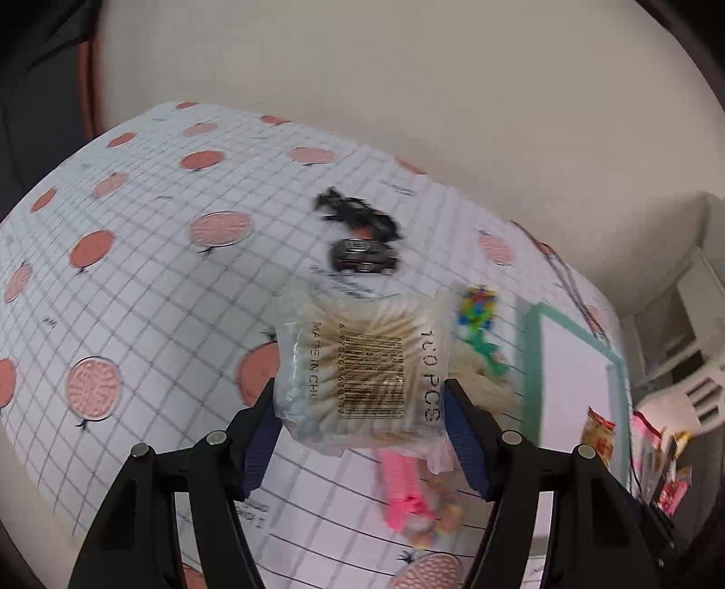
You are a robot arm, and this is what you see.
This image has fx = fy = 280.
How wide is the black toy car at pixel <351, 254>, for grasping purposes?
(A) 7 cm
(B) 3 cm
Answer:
B
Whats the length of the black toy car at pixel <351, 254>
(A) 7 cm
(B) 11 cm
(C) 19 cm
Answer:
A
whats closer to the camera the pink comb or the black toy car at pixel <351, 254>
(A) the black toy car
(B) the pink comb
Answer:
B
